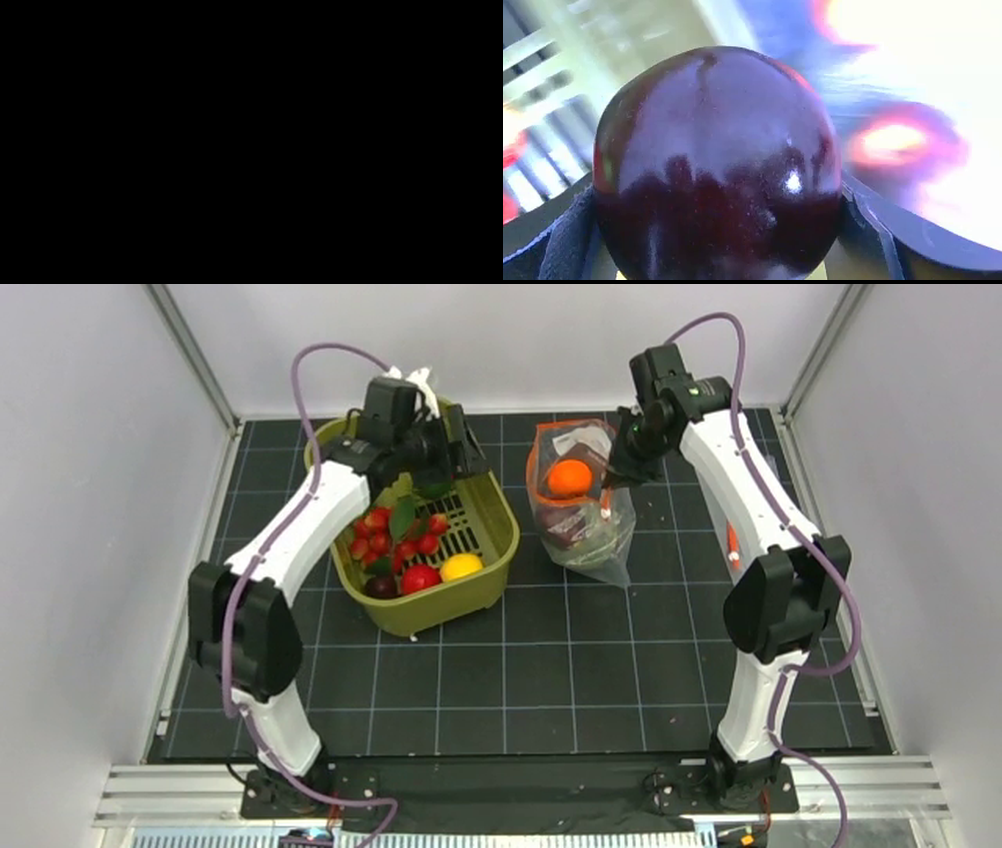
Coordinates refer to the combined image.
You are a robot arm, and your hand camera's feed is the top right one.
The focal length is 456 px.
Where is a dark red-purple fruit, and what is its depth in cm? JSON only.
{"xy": [717, 163], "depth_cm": 9.2}
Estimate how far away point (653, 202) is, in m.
0.093
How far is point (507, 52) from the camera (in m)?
0.279
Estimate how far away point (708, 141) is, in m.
0.093
